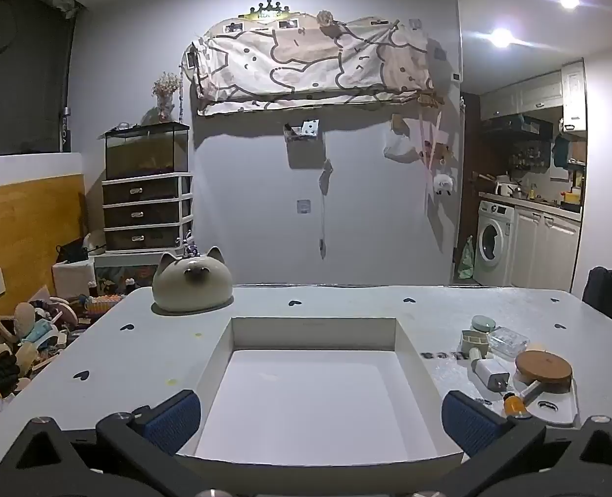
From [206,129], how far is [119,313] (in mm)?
956

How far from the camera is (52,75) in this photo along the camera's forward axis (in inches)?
48.91

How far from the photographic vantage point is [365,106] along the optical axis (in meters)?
1.406

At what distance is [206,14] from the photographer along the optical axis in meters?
1.322

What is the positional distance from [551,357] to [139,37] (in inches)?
72.07

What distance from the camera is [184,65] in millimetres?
1357

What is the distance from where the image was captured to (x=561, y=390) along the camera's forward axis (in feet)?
1.330

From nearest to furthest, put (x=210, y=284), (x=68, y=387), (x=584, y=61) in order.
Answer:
(x=68, y=387), (x=210, y=284), (x=584, y=61)

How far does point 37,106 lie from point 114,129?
436 millimetres

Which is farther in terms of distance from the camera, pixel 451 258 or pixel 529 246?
pixel 529 246

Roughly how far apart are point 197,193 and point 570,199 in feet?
7.383

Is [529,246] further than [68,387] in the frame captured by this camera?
Yes

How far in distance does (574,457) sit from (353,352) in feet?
1.672

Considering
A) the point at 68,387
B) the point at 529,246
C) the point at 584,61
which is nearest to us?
the point at 68,387

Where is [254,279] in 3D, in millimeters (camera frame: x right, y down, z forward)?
(-220, 129, 1550)

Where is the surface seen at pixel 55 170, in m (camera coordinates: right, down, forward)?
(-1.036, -0.370, 1.241)

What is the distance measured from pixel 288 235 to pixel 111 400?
1.158 metres

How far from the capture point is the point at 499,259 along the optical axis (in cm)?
287.7

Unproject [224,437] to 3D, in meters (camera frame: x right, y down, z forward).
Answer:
(-0.092, 0.203, 0.354)

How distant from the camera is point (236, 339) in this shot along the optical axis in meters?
0.567

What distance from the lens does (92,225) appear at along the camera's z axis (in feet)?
4.889

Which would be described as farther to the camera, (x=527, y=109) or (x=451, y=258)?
(x=527, y=109)

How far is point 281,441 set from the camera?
0.350 m
